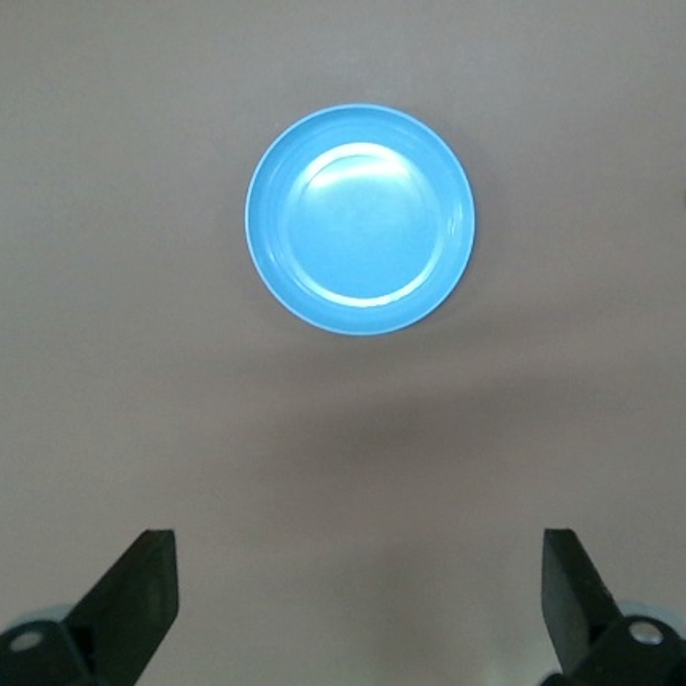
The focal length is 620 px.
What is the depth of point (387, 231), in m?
0.552
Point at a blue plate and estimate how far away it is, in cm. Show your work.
Pixel: (358, 201)
Edge pixels: (359, 104), (359, 334)
Size in the image = 334 - 104 = 230 px
True size ~ 19.7 cm
Distance = focal length * true size / size in the image = 620 * 19.7 / 230 = 53.1 cm
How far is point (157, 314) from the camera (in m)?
0.571
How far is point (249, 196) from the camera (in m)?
0.526
